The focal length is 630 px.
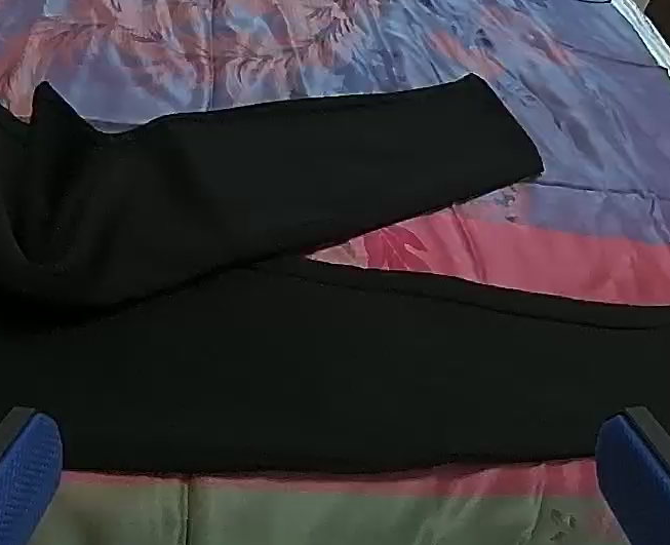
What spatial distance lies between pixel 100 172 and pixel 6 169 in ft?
0.236

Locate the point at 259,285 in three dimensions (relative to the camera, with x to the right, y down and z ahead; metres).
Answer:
(-0.050, 0.009, 0.417)

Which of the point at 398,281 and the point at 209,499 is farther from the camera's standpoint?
the point at 398,281

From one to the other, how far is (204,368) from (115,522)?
0.106 meters

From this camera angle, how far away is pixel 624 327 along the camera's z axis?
45.7cm

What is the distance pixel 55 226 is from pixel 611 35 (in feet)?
2.451

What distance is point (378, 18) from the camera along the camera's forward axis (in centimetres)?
65.5

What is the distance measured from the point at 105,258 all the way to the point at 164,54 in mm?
251

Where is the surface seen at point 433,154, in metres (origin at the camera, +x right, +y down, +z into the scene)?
(0.086, -0.101, 0.537)

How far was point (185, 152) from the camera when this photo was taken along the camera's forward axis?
1.556 feet

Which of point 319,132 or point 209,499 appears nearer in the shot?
point 209,499

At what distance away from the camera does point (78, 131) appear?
44.1 cm

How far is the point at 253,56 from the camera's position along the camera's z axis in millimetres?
578

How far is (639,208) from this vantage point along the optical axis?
562 millimetres

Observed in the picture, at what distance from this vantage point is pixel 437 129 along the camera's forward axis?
557mm

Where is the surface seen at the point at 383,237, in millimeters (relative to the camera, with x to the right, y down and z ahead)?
(36, -26, 475)

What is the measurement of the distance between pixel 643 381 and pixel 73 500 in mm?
384

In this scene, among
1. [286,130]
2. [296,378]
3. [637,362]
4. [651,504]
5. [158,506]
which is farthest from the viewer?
[286,130]

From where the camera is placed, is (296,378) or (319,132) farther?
(319,132)

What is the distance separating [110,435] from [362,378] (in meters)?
0.153

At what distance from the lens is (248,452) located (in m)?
0.326

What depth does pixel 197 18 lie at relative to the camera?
597 mm

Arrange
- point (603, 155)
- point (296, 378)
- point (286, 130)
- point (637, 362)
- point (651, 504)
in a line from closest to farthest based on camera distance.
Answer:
point (651, 504)
point (296, 378)
point (637, 362)
point (286, 130)
point (603, 155)
